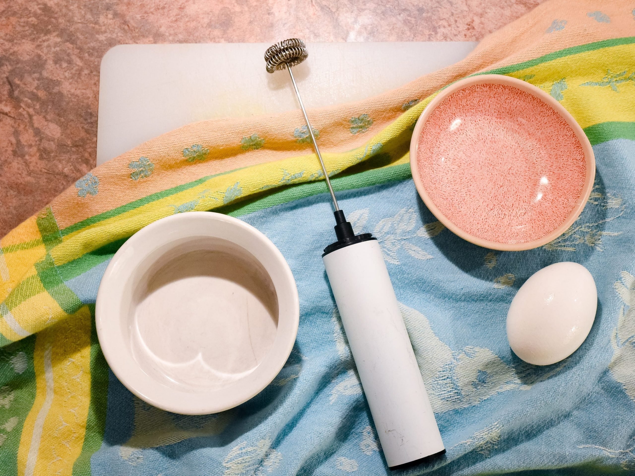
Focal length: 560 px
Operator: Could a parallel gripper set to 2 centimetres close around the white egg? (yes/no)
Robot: no
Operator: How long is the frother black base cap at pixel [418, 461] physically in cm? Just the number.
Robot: 2.8
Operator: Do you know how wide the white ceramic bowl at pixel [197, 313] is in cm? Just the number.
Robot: 10.1
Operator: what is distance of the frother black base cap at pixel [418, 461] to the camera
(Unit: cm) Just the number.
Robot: 27.5
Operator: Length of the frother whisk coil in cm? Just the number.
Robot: 2.3
